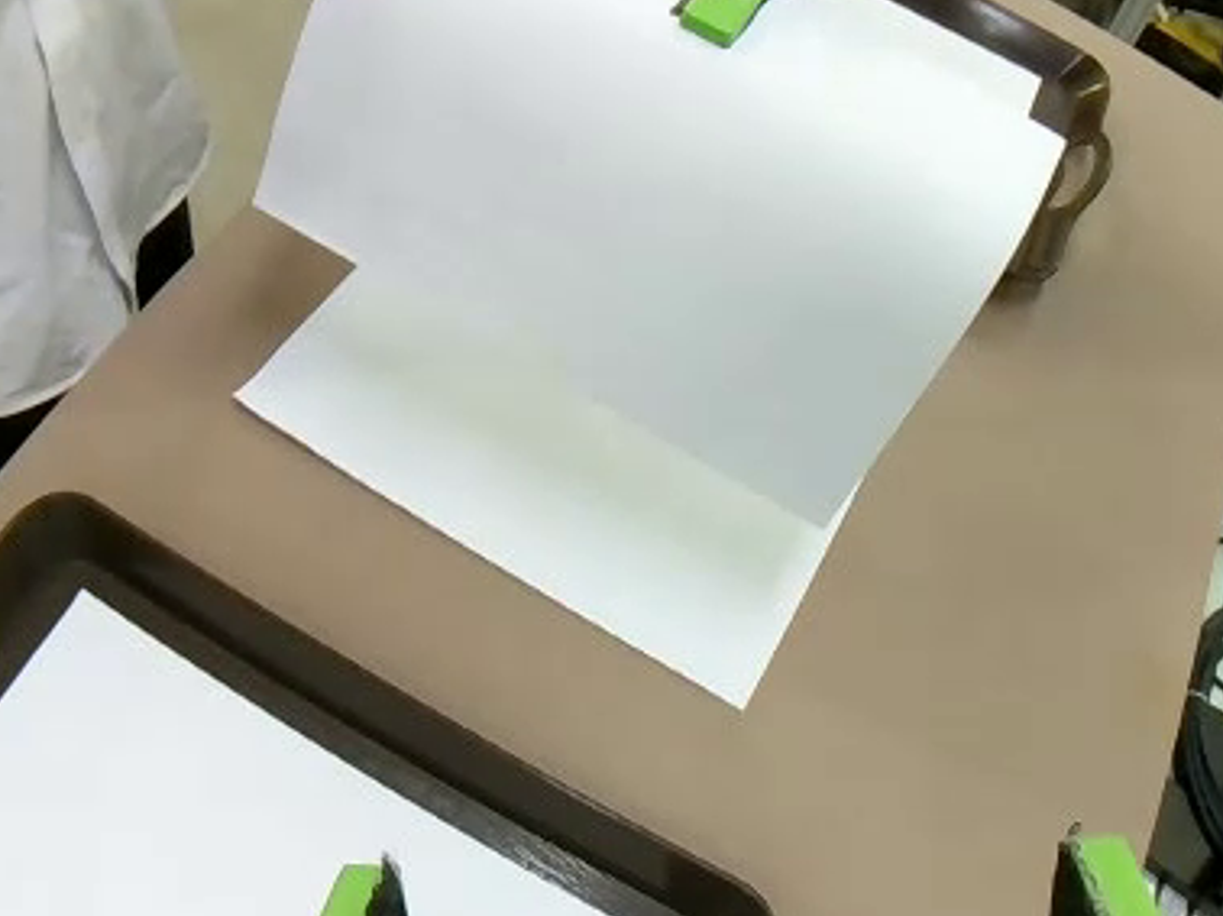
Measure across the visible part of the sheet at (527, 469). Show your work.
Real size ≈ 29.3 cm
Opposite edges: (291, 341), (791, 613)
Size in pixels = √((791 − 291)² + (613 − 341)²) = 569 px
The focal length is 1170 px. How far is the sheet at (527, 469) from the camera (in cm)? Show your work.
Depth = focal length × real size / size in pixels = 1170 × 29.3 / 569 = 60.2 cm
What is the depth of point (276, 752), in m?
0.48
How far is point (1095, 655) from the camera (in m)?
0.61
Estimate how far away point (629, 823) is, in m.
0.48
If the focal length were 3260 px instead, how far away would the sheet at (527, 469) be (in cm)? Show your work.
Depth = focal length × real size / size in pixels = 3260 × 29.3 / 569 = 167.9 cm
